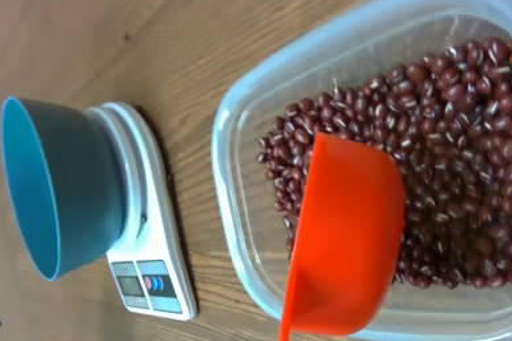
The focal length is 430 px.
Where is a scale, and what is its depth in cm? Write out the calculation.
Position in the image: (146, 255)
Endpoints: (110, 102), (159, 316)
Span in pixels = sqrt((159 - 110)^2 + (316 - 102)^2) = 220 px
Physical span ≈ 21.6 cm
Depth = focal length * physical span / span in pixels = 430 * 21.6 / 220 = 42.2 cm
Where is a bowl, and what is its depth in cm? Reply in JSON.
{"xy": [404, 25], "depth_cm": 14.8}
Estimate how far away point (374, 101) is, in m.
0.19
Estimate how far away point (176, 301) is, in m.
0.41
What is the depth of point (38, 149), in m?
0.44
